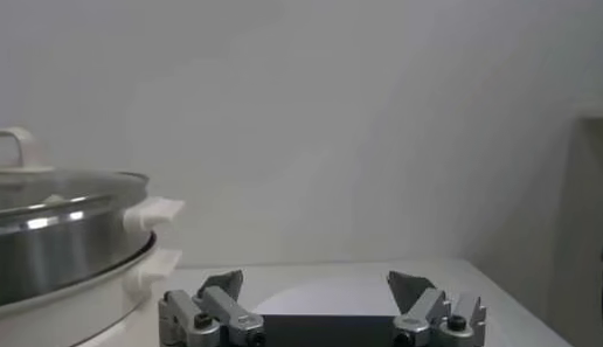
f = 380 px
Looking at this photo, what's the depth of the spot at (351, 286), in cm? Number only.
59.8
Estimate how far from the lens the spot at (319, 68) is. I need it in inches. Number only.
28.0
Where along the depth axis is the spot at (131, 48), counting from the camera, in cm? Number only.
71.2
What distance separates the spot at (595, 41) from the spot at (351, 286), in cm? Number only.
63.1
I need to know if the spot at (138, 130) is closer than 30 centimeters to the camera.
no
